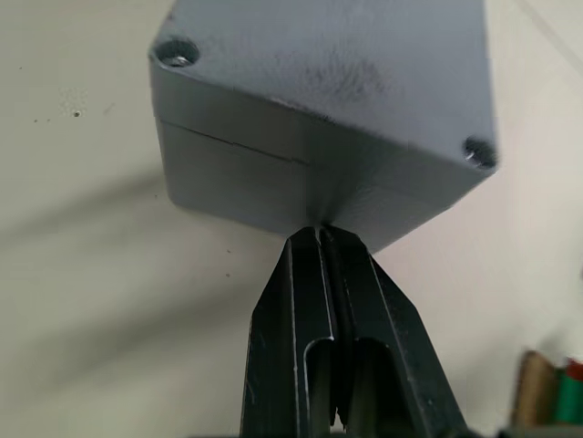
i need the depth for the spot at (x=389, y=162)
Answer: About 7.2 cm.
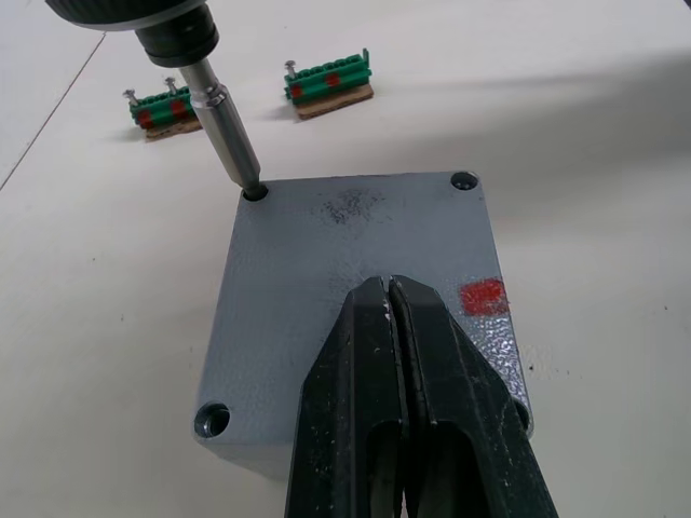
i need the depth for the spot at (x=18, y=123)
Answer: About 26.1 cm.
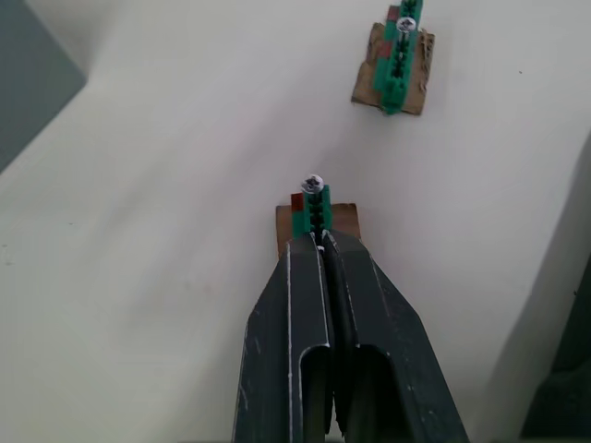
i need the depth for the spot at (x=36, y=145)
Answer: About 14.0 cm.
